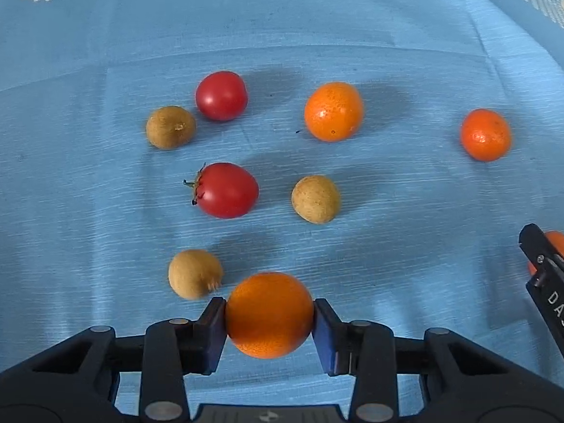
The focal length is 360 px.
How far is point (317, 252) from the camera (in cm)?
19.4
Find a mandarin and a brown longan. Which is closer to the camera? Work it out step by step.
Mandarin: at (486, 134), depth ≈ 20.4 cm
Brown longan: at (195, 274), depth ≈ 16.9 cm
Comparison: 16.9 < 20.4
Closer: brown longan
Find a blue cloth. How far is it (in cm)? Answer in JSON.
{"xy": [40, 196], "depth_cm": 19.3}
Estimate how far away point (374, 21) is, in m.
0.248
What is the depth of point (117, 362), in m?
0.088
